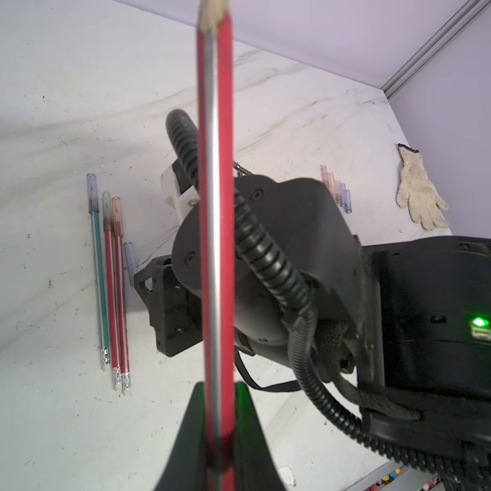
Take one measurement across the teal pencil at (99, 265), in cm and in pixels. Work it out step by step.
True span ≈ 20.3 cm
Opposite edges: (93, 174), (107, 366)
Apparent span = √((107 − 93)² + (366 − 174)²) = 193 px
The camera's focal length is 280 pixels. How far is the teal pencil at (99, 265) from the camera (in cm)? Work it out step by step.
Distance = focal length × true span / apparent span = 280 × 20.3 / 193 = 29.5 cm
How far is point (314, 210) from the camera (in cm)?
10.1
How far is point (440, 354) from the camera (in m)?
0.111
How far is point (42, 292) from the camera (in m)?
0.269
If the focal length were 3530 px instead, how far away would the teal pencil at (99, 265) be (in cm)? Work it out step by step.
Distance = focal length × true span / apparent span = 3530 × 20.3 / 193 = 371.3 cm
